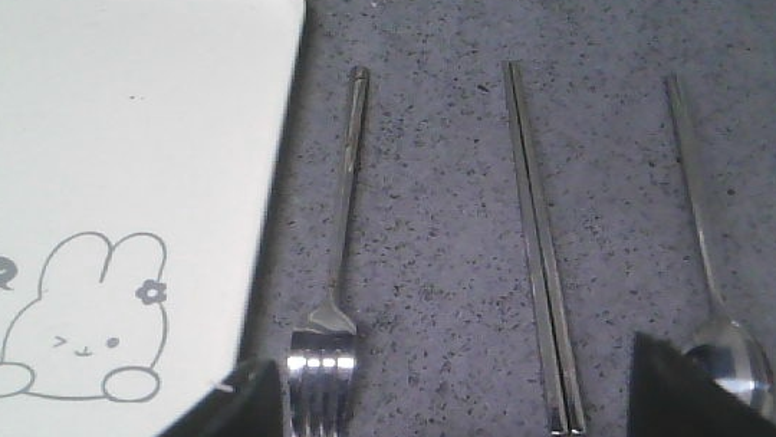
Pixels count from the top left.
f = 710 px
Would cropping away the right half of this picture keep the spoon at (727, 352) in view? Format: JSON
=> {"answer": "no"}
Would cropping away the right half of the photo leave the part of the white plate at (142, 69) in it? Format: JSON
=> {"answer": "yes"}
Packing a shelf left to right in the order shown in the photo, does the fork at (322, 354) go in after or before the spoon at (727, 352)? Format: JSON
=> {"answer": "before"}
